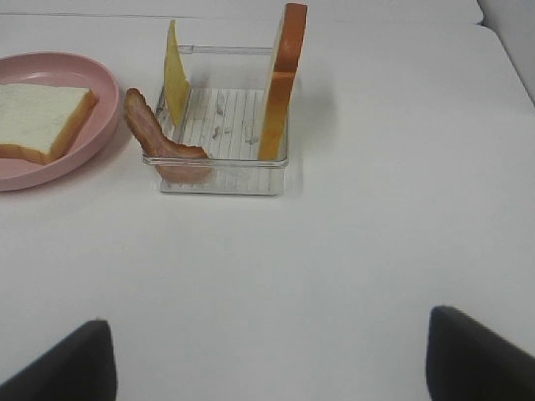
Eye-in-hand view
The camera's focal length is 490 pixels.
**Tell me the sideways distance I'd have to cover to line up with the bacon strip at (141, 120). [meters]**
Left 0.100 m.

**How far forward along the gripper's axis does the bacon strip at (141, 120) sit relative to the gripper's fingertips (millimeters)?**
Approx. 338 mm.

